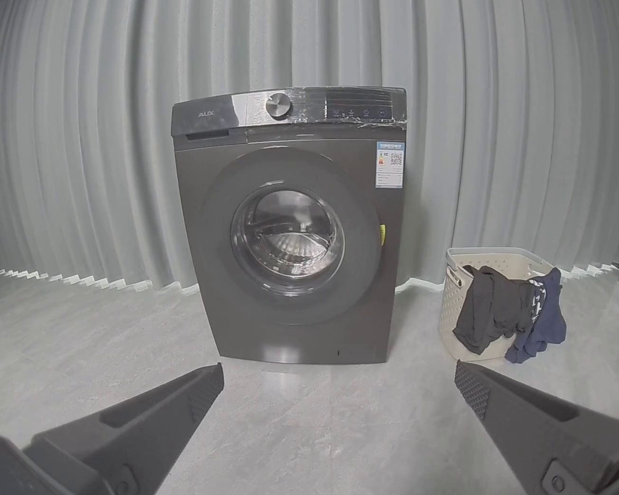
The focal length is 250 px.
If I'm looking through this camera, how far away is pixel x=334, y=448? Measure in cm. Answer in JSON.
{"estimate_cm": 53.3}
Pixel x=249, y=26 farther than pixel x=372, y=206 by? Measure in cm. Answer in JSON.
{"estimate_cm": 34.3}
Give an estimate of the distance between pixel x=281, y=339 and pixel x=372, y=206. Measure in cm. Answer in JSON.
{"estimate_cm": 50.6}
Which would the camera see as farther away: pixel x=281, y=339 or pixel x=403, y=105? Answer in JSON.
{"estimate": "pixel x=281, y=339"}
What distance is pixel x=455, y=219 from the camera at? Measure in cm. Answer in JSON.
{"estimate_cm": 108.3}
